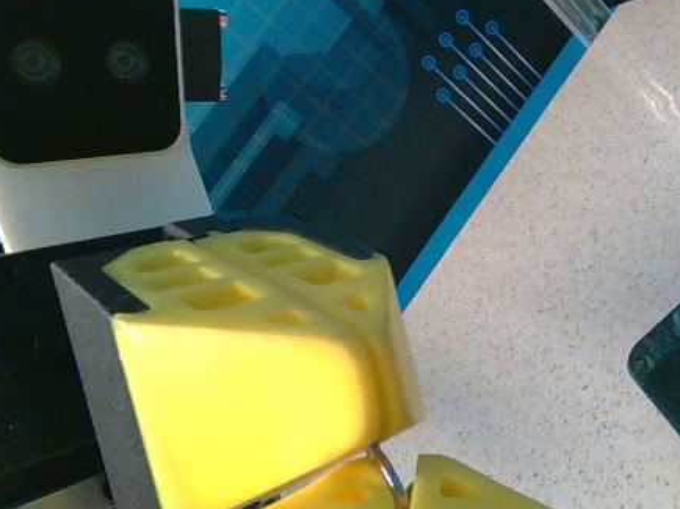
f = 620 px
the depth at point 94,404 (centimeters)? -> 11.1 centimeters
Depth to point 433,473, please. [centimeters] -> 8.4 centimeters
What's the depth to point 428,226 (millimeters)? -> 788 millimeters
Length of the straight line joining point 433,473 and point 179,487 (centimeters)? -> 3.6 centimeters
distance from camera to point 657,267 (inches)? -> 16.4 inches
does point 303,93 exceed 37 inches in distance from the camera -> no
